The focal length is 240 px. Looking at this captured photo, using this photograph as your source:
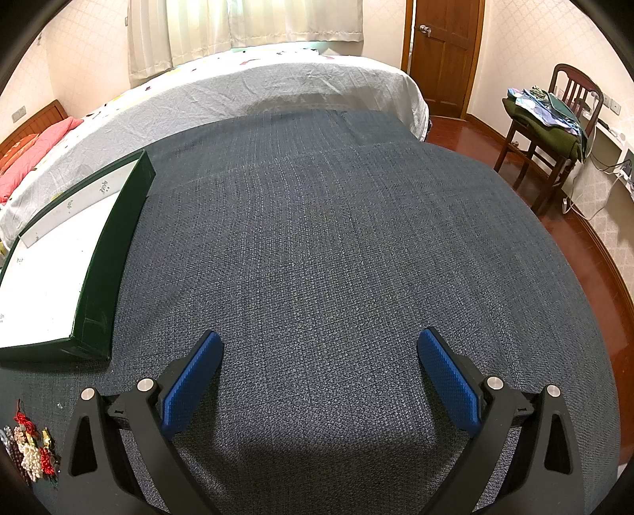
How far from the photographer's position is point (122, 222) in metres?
0.146

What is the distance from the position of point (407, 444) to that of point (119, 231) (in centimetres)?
23.1

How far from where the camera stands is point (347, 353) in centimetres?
11.0

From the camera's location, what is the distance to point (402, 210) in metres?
0.168

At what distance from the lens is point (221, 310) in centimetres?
12.4

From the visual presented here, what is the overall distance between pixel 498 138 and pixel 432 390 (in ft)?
7.954

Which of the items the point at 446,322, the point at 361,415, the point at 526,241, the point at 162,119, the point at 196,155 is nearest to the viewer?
the point at 361,415

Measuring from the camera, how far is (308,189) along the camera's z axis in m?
0.186

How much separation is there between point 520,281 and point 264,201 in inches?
7.87

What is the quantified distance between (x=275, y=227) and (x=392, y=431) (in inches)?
5.47

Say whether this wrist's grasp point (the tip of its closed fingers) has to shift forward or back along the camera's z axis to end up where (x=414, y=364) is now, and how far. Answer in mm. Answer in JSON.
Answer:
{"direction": "back", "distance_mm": 25}

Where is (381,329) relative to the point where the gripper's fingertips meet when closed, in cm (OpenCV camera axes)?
(3.0, -0.4, -1.3)

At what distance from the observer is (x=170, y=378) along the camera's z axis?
68 millimetres

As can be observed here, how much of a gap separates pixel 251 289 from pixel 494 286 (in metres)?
0.151

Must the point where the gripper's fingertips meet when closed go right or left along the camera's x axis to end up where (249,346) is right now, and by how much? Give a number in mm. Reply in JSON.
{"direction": "left", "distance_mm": 36}

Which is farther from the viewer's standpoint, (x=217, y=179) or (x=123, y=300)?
(x=217, y=179)

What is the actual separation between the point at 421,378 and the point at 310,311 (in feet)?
0.215

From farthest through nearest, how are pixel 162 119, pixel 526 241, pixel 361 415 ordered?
1. pixel 162 119
2. pixel 526 241
3. pixel 361 415

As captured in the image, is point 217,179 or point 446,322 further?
point 217,179

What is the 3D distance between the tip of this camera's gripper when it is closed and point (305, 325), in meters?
0.015

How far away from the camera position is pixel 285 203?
0.176 metres

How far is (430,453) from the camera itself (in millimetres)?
77

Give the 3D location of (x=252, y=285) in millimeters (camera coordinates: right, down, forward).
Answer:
(-38, 11, 133)

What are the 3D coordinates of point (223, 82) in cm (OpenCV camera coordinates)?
(-15.9, -30.1, 29.1)

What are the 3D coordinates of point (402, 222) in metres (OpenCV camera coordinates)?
(0.057, -0.030, 0.161)

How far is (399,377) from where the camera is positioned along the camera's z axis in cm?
10.1

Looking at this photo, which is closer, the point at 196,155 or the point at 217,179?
the point at 217,179
